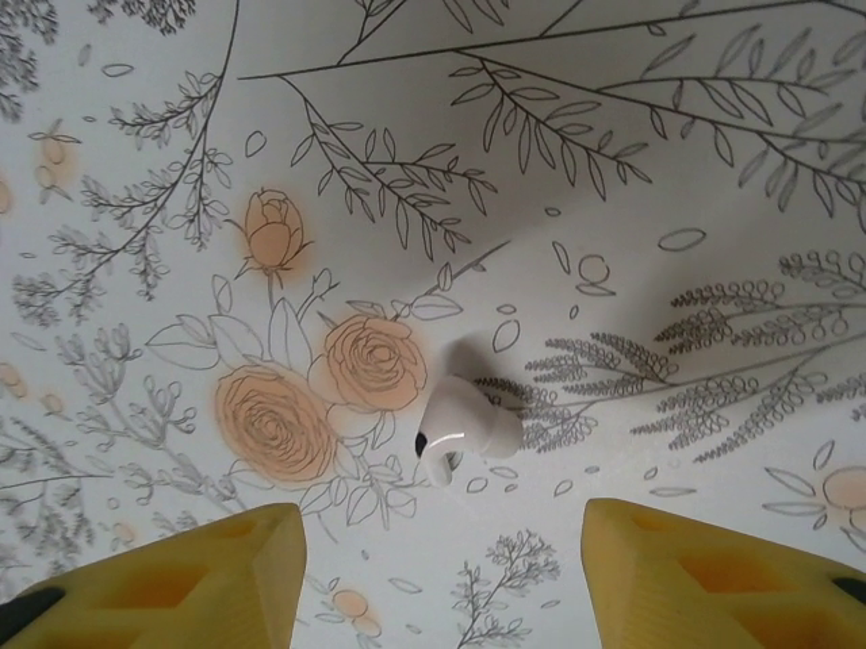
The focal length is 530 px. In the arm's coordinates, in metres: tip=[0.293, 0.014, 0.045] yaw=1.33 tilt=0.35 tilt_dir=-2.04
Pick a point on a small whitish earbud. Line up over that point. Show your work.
Small whitish earbud: at (460, 426)
Spot straight below the gripper: (475, 458)
Gap right in the image ≈ -0.004 m
Gap up in the image ≈ 0.007 m
Image right, in the arm's axes = (cos(yaw), sin(yaw)) = (cos(1.33), sin(1.33)) = (0.238, 0.971)
Image up, in the arm's axes = (-sin(yaw), cos(yaw)) = (-0.971, 0.238)
Move = gap right × image right + gap up × image up = -0.004 × (0.238, 0.971) + 0.007 × (-0.971, 0.238) = (-0.008, -0.002) m
Target = tip + move = (0.293, 0.014) + (-0.008, -0.002) = (0.285, 0.012) m
Distance to move = √((-0.008)² + (-0.002)²) = 0.008 m
Already lined up (within 0.02 m)? 0.008 < 0.02, so yes
